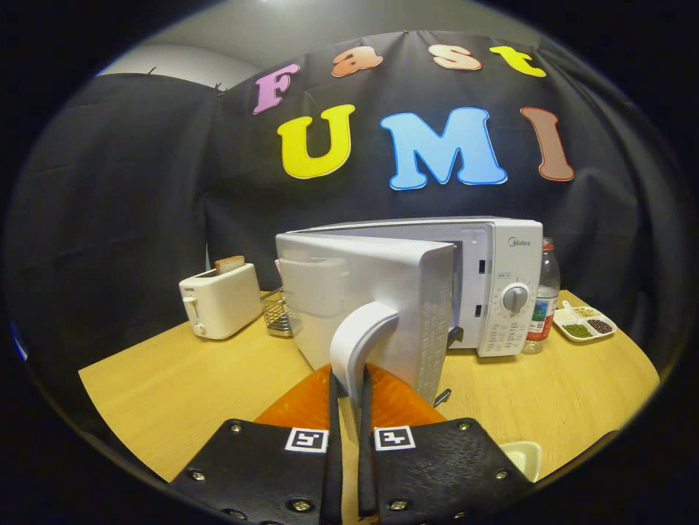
[INFO] the table at (184, 379) depth estimate: 31.6 centimetres
[INFO] the food at (398, 405) depth estimate: 8.6 centimetres
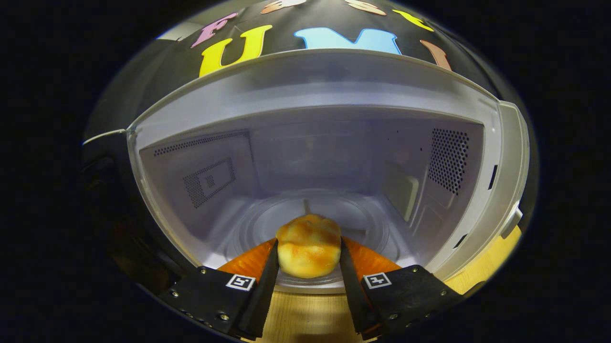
[INFO] the golden-brown bun at (309, 245) depth estimate: 10.5 centimetres
[INFO] pixel (271, 257) depth estimate: 9.9 centimetres
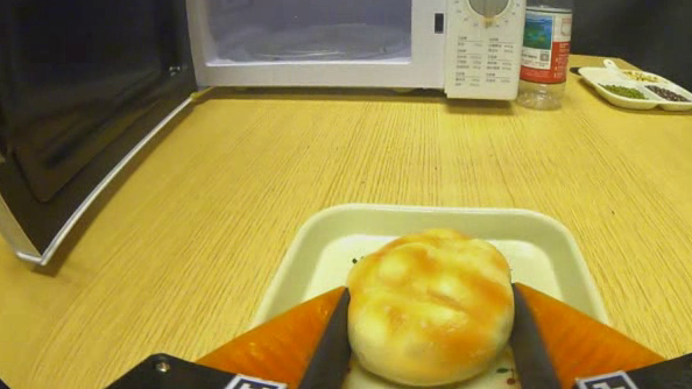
[INFO] the round golden bun at (429, 304) depth estimate: 11.6 centimetres
[INFO] the small white divided dish at (638, 90) depth estimate: 37.2 centimetres
